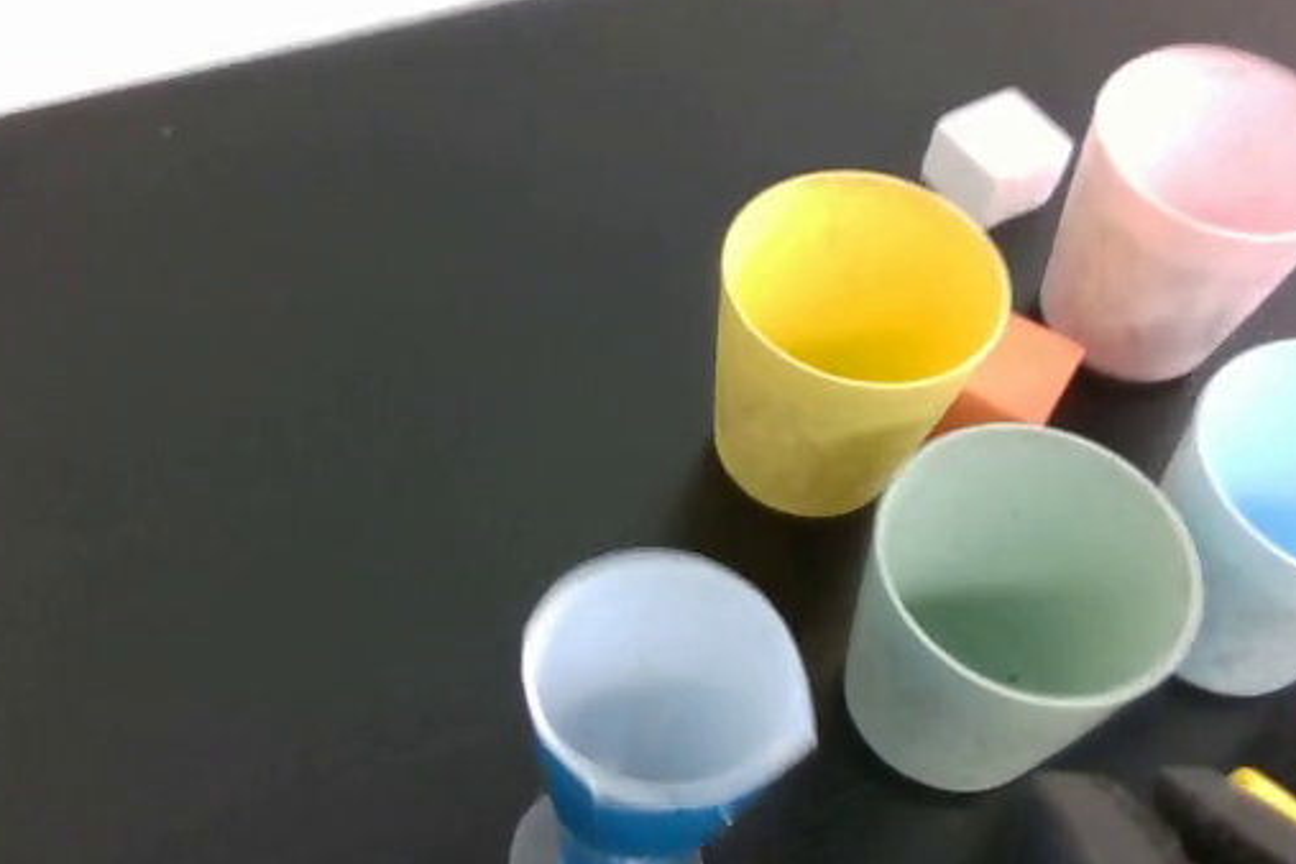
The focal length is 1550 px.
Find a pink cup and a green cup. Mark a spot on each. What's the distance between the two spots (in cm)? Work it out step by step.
Pink cup: at (1215, 169), depth ≈ 51.2 cm
Green cup: at (1028, 604), depth ≈ 44.3 cm
Offset across the image ≈ 16.0 cm
Depth offset = 51.2 - 44.3 = 6.9 cm
Straight-line distance = √(offset across the image² + depth offset²) = √(16.0² + 6.9²) = 17.4 cm
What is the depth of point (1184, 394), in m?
0.537
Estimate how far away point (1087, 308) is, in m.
0.528
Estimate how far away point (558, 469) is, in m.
0.500
